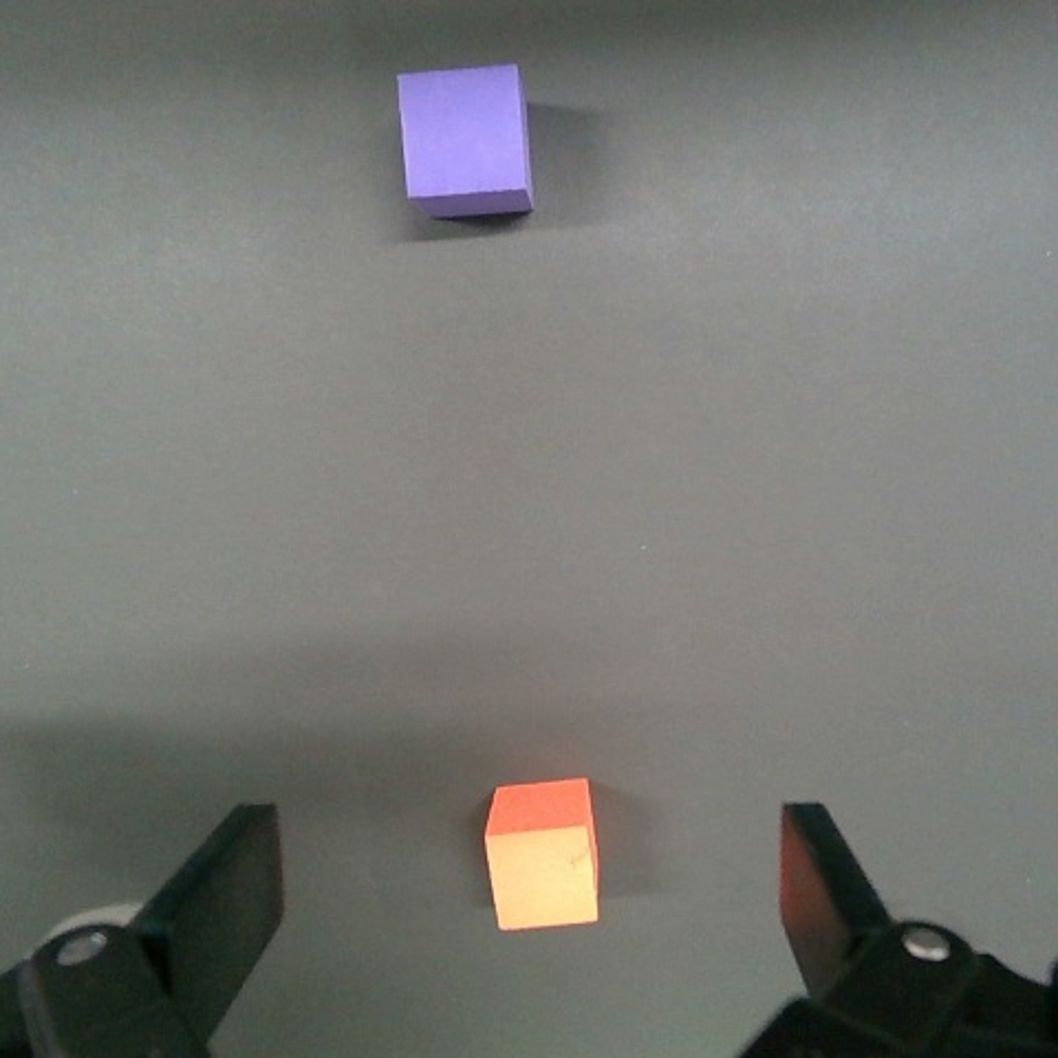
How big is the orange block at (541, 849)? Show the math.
Actual size ≈ 8.4 cm
Edge pixels: (535, 782), (549, 925)
Size in the image = sqrt((549 - 535)^2 + (925 - 782)^2) = 144 px
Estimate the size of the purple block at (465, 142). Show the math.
Actual size ≈ 6.3 cm
Edge pixels: (405, 148), (528, 137)
Size in the image = sqrt((528 - 405)^2 + (148 - 137)^2) = 123 px
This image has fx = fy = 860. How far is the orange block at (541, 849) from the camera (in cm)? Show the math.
Distance from the camera = focal length * actual size / size in the image = 860 * 8.4 / 144 = 50.2 cm
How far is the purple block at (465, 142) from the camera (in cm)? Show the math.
Distance from the camera = focal length * actual size / size in the image = 860 * 6.3 / 123 = 44.0 cm
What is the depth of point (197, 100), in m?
0.486
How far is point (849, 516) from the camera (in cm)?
51.9
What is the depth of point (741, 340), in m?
0.503
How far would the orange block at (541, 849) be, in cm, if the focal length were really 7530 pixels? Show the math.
Distance from the camera = focal length * actual size / size in the image = 7530 * 8.4 / 144 = 439.2 cm
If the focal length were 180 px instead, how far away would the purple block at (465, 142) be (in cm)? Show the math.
Distance from the camera = focal length * actual size / size in the image = 180 * 6.3 / 123 = 9.2 cm
